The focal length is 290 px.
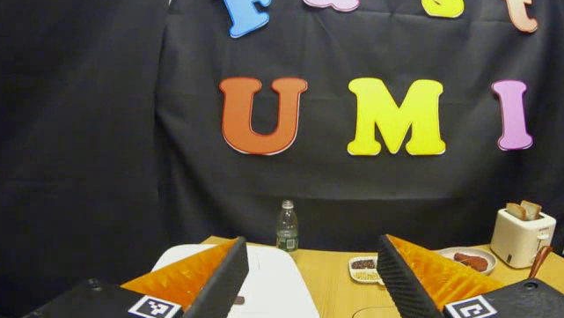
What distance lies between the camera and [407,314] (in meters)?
0.092

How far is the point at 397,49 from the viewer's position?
86.6 cm

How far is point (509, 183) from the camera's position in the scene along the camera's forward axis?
0.782 m

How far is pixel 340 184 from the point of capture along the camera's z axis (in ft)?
3.057

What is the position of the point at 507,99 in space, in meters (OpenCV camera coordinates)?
(0.809, -0.214, 0.750)

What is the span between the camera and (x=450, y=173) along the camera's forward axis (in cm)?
84.0

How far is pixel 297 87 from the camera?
94.8 centimetres

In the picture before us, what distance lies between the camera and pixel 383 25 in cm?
86.2

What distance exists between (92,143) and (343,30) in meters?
0.984

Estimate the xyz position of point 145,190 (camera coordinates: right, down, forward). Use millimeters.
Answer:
(-519, 151, 971)

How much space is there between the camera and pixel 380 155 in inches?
35.79

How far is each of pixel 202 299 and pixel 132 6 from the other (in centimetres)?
108.9

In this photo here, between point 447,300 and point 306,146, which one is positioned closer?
point 447,300

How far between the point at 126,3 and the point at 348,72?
34.49 inches

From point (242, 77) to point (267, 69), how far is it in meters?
0.101

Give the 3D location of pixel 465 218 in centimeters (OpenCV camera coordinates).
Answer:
(64.4, 27.4, 83.6)

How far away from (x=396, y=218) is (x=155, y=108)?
99.6cm

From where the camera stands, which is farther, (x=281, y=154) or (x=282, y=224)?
(x=281, y=154)

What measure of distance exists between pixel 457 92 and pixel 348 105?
40.9 centimetres

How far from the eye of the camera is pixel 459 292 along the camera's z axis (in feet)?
0.256

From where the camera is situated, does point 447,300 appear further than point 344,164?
No
